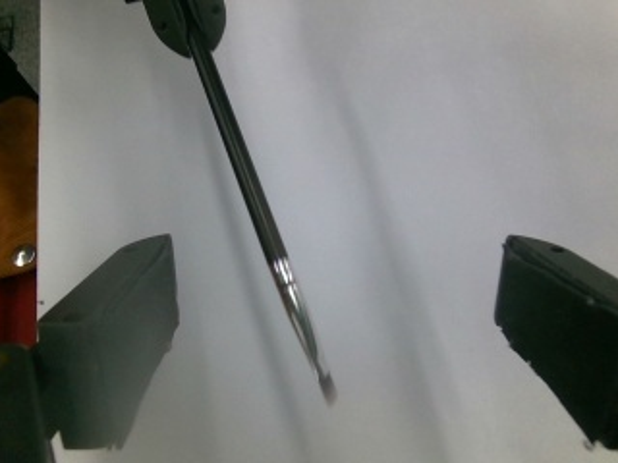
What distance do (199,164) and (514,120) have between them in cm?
14.2

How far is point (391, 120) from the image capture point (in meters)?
0.19

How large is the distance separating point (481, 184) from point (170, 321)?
14.0 cm

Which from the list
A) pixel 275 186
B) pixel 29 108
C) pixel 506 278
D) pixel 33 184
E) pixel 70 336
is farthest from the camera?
pixel 29 108

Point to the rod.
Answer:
(253, 203)

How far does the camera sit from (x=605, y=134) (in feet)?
0.59

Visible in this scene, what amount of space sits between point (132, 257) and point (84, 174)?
0.438 feet

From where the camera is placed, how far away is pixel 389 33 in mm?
201

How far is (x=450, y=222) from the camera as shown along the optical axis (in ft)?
0.58

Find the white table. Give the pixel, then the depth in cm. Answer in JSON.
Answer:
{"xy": [472, 116], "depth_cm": 18.7}

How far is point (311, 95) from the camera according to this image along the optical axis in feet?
0.65

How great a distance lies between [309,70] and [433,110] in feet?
0.20

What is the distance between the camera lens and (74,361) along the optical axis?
64 mm

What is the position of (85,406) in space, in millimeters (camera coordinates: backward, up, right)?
(-66, -28, -36)

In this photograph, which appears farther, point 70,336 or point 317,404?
point 317,404

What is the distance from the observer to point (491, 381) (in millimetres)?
160

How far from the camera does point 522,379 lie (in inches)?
6.28

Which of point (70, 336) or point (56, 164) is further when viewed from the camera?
point (56, 164)

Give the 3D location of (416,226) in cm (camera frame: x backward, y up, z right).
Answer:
(-17.8, 0.2, 4.5)
